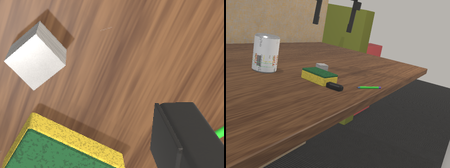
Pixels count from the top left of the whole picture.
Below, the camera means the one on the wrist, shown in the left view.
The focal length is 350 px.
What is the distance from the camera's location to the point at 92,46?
0.930 ft

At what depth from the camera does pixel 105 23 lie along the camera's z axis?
10.85 inches

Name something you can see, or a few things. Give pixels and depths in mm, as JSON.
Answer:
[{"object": "block", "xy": [36, 55], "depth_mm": 248}, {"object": "sponge", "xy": [62, 167], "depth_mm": 296}]

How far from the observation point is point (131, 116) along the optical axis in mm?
317

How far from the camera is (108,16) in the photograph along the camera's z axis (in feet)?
0.897

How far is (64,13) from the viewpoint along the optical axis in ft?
0.881
